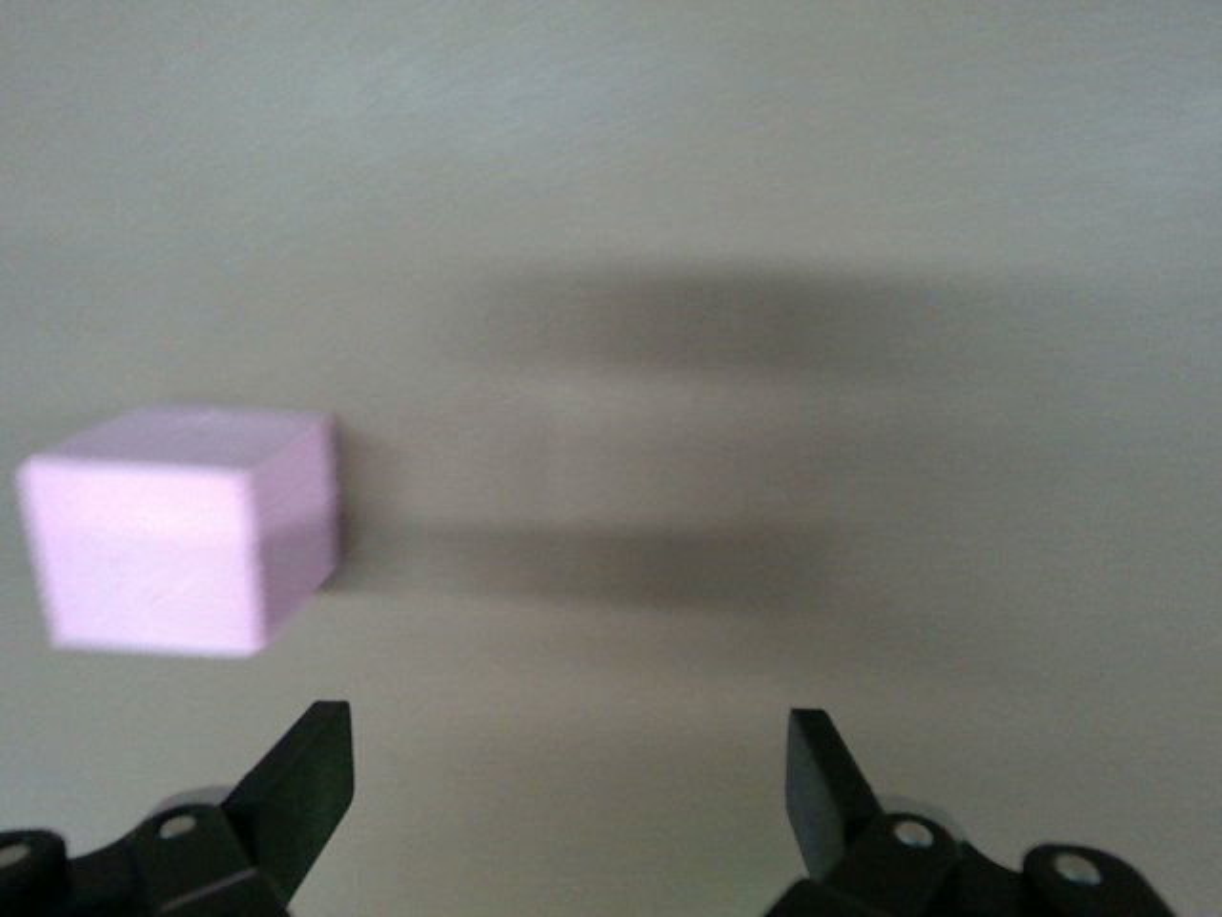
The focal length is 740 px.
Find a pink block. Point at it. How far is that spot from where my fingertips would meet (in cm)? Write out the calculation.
Where the fingertips would meet: pixel (570, 746), depth ≈ 16.4 cm
Pink block: pixel (180, 520), depth ≈ 21.0 cm
Ahead = object depth - fingertip depth = 21.0 - 16.4 = 4.6 cm
Right of the fingertips ≈ -11.4 cm
Down from the fingertips ≈ -4.7 cm
Straight-line distance = √(ahead² + right² + down²) = √(4.6² + (-11.4)² + (-4.7)²) = 13.2 cm
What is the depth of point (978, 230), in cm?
23.8
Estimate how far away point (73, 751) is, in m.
0.310
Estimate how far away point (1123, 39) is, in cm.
21.9
